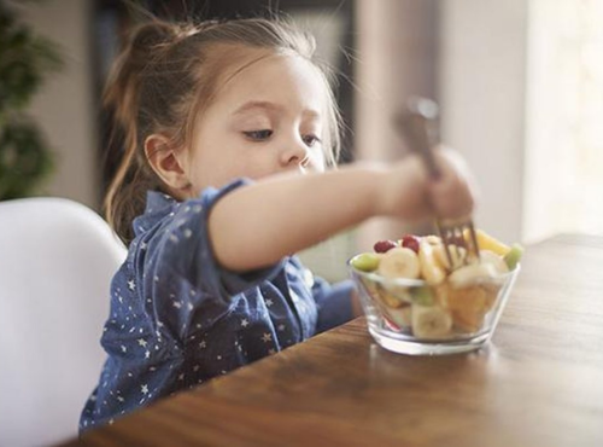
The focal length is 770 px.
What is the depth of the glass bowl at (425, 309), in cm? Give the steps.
Edge pixels: (350, 269), (520, 268)
Physical size ≈ 14.4 cm
Size in the image = √((520 - 350)² + (269 - 268)²) = 170 px
Depth = focal length × physical size / size in the image = 770 × 14.4 / 170 = 65.2 cm
